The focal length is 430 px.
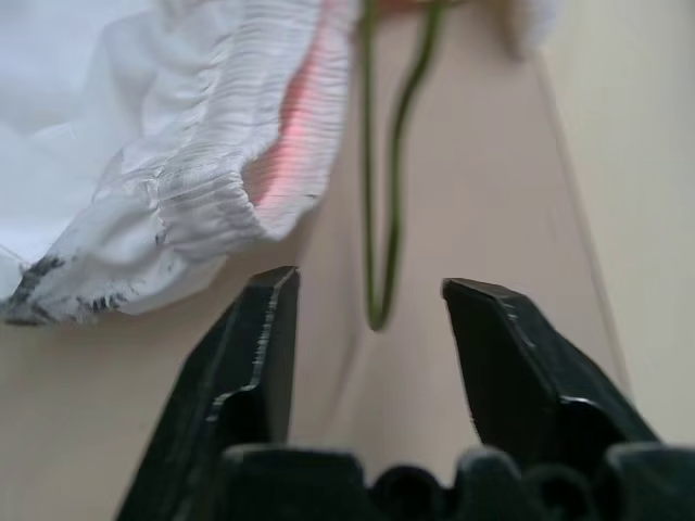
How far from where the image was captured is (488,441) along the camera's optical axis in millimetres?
77

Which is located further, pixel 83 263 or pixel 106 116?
pixel 106 116

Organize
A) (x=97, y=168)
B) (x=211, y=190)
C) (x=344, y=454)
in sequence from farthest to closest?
(x=97, y=168) > (x=211, y=190) > (x=344, y=454)

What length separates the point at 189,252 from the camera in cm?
10.2

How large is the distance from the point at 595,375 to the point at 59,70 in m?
0.18

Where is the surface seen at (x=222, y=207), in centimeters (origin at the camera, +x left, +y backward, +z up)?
(2.7, -9.7, 1.1)

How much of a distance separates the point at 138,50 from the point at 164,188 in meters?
0.09

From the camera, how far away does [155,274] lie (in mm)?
101

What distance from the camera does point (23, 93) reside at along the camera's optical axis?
0.14 m

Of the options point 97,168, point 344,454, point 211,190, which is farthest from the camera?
point 97,168

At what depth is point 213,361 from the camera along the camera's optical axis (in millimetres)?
63

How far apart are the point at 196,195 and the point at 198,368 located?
0.05 m

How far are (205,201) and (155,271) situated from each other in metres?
0.02

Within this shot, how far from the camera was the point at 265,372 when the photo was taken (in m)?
0.06

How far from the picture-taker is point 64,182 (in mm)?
137

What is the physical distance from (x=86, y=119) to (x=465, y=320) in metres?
0.14

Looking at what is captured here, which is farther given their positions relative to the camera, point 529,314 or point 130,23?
point 130,23

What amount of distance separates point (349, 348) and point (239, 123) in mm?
80

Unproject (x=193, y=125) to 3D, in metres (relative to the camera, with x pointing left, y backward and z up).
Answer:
(0.044, -0.126, 0.039)

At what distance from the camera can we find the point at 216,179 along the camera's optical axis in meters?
0.10

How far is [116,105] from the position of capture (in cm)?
15.3

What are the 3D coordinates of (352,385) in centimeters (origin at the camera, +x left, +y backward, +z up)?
(-0.3, -14.4, -4.3)
